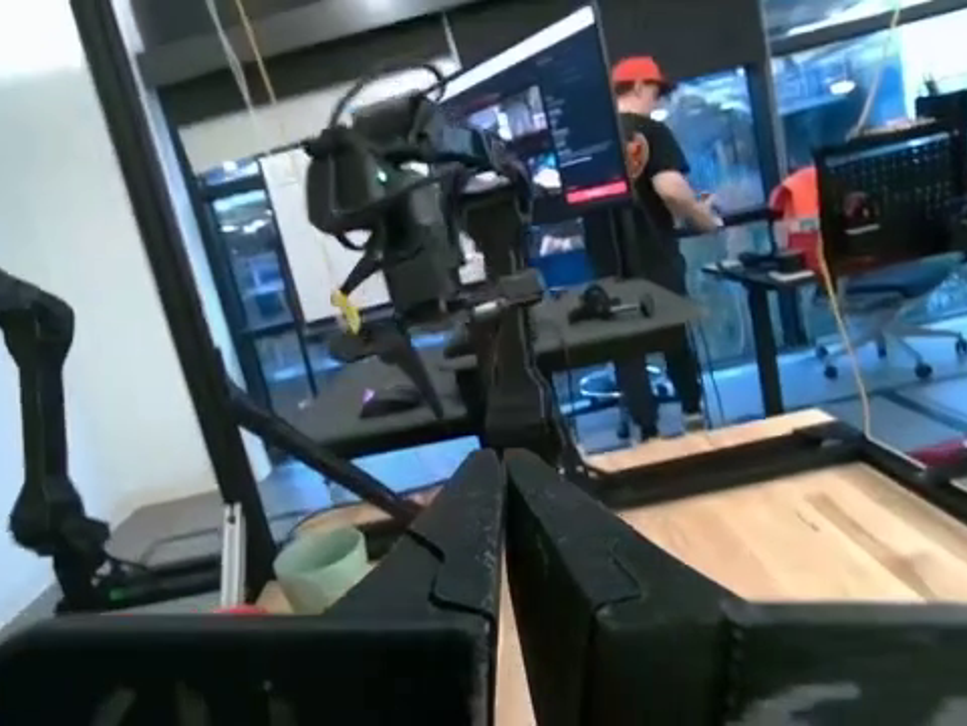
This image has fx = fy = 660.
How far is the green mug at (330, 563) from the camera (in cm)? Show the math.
True span ≈ 8.8 cm
Opposite edges: (281, 588), (366, 546)
Span in the image = √((366 - 281)² + (588 - 546)²) = 95 px
Distance = focal length · true span / span in the image = 660 · 8.8 / 95 = 61.1 cm
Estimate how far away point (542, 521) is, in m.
0.078
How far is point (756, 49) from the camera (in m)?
3.347
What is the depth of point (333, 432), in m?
1.168
